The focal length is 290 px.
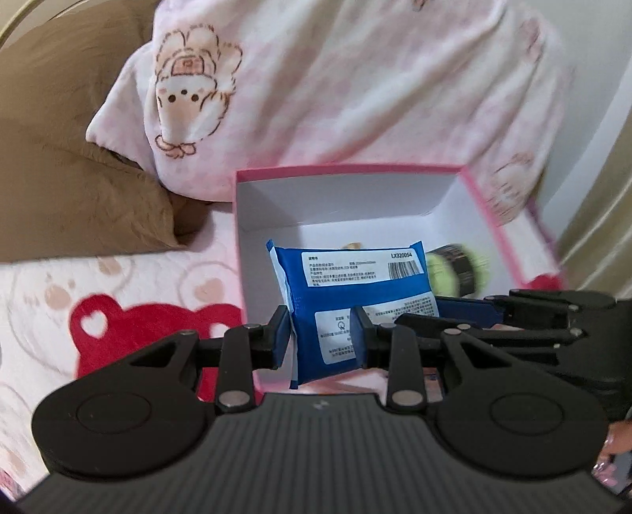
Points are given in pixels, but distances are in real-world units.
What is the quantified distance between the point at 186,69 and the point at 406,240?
1.133 ft

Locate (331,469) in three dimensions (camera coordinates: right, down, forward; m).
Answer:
(0.002, 0.040, 0.042)

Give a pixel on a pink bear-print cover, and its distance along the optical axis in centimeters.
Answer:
(119,312), 27.6 centimeters

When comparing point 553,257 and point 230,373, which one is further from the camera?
point 553,257

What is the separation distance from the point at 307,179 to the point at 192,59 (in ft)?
0.583

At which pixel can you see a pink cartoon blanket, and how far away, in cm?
[356,87], 28.9 cm

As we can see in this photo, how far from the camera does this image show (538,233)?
45.4 cm

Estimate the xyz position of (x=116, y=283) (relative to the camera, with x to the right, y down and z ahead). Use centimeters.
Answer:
(-24.6, 4.4, 29.2)

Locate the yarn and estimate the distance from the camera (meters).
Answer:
(459, 272), 0.297 meters

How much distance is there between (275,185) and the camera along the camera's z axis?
1.000 feet

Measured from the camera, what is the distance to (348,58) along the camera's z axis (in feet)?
0.874

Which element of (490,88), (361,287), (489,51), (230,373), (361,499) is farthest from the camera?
(490,88)

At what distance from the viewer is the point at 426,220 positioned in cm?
42.5

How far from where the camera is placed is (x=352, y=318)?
13.7cm

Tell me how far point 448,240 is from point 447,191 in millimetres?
69

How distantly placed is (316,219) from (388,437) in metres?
0.340

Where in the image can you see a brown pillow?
[70, 190]

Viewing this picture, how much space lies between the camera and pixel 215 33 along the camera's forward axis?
21.1 centimetres

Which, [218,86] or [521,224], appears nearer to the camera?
[218,86]

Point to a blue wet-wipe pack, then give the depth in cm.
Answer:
(356, 292), 16.4 cm

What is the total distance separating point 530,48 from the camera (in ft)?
0.859

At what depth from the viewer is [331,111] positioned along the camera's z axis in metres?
0.301

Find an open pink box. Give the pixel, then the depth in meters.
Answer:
[347,170], 0.311 meters
